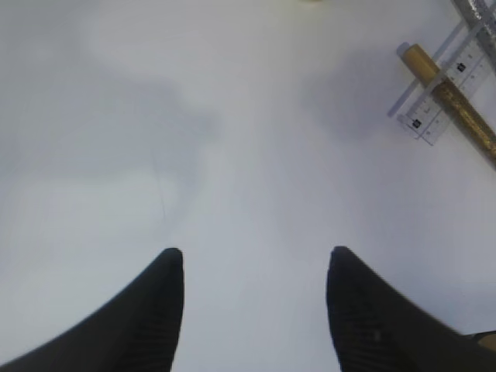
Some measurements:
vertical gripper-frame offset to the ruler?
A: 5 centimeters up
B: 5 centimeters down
A
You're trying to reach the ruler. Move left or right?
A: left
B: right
B
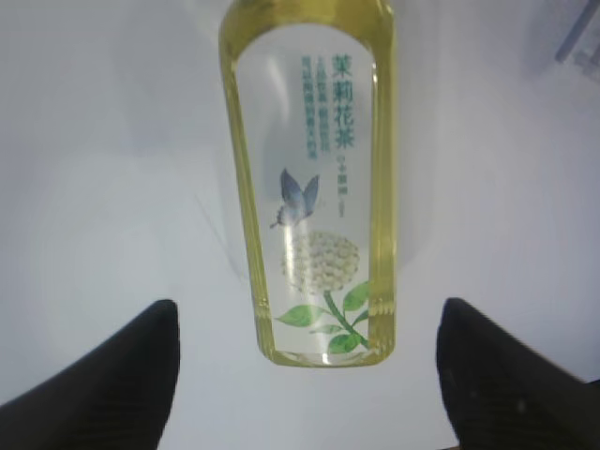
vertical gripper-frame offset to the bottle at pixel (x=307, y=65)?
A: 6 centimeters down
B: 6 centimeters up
B
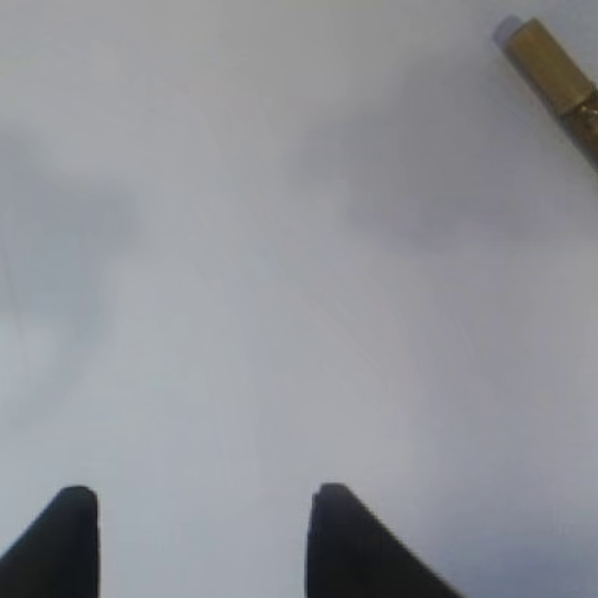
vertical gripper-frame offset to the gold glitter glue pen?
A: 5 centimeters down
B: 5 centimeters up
B
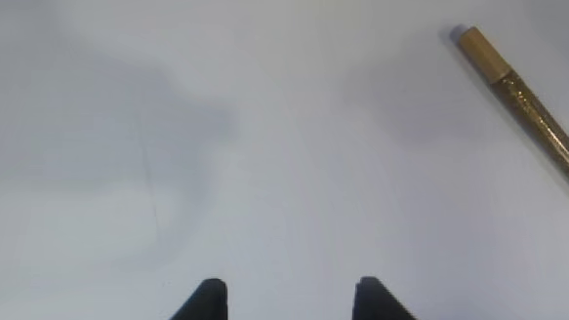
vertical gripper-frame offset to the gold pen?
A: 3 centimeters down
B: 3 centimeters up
B
